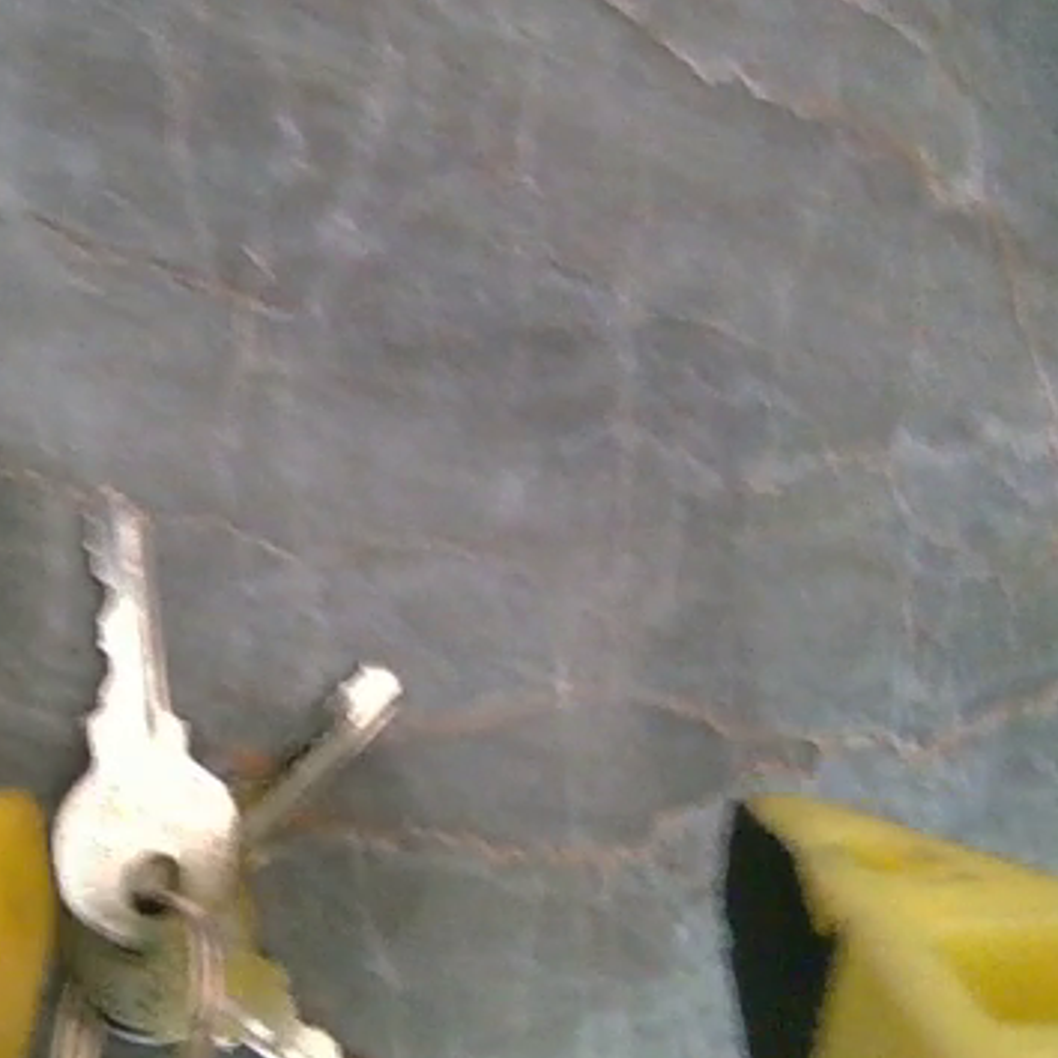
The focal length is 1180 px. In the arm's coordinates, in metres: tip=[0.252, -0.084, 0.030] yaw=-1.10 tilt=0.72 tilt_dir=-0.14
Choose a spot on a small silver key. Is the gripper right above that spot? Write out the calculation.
Small silver key: pixel (360, 706)
Spot straight below the gripper: (281, 808)
Offset right in the picture ~ 0.008 m
Offset up in the picture ~ 0.009 m
Picture right, in the arm's axes = (cos(yaw), sin(yaw)) = (cos(-1.10), sin(-1.10)) = (0.454, -0.891)
Picture up, in the arm's axes = (-sin(yaw), cos(yaw)) = (0.891, 0.454)
Move = offset right * picture right + offset up * picture up = 0.008 * (0.454, -0.891) + 0.009 * (0.891, 0.454) = (0.012, -0.003) m
New position = tip + move = (0.252, -0.084) + (0.012, -0.003) = (0.264, -0.087) m
Distance to move = sqrt(0.012**2 + (-0.003)**2) = 0.012 m
Lined up (within 0.02 m)? 0.012 < 0.02, so yes
